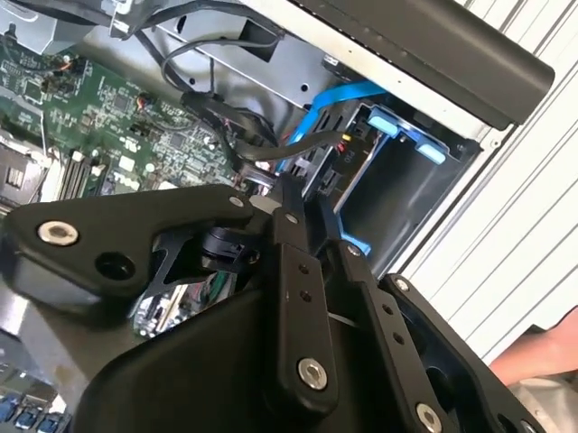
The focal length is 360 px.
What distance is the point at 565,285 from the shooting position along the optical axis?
0.413m

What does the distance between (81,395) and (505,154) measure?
0.394 m

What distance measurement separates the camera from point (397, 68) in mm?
172

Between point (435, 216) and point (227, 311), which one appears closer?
point (227, 311)

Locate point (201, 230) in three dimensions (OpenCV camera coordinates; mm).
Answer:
(-24, 4, 102)

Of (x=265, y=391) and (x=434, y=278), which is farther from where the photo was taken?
(x=434, y=278)

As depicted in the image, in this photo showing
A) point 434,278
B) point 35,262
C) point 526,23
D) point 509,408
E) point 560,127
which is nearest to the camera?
point 35,262

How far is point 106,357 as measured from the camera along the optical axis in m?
0.065

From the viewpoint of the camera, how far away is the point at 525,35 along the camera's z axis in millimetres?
308

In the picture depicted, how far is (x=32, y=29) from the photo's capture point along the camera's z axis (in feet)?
0.763

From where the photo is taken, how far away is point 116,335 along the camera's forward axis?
0.227 feet

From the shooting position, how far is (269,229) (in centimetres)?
11.6

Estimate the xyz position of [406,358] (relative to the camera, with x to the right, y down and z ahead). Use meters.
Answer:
(0.027, 0.033, 0.080)

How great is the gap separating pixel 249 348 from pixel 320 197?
0.094m

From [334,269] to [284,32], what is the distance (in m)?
0.166

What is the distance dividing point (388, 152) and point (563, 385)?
72.0 centimetres

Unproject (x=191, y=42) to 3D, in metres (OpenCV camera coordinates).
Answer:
(-0.063, -0.113, 0.233)

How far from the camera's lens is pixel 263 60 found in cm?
23.7

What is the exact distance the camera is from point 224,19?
0.227 meters

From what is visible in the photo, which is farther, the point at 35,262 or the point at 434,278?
the point at 434,278

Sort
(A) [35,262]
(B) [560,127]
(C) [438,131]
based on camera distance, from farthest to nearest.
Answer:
(B) [560,127] > (C) [438,131] > (A) [35,262]

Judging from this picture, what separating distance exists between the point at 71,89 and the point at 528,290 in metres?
0.531

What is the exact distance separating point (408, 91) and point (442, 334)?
0.398 ft
